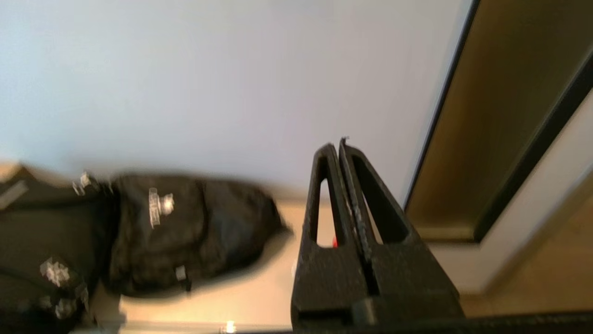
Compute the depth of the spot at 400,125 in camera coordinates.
71.7cm
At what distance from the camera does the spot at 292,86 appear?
65.2cm
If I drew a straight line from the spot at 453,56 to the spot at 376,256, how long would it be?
63.5cm
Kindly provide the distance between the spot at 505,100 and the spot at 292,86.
48.8cm
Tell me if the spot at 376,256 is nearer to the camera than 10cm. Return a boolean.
true
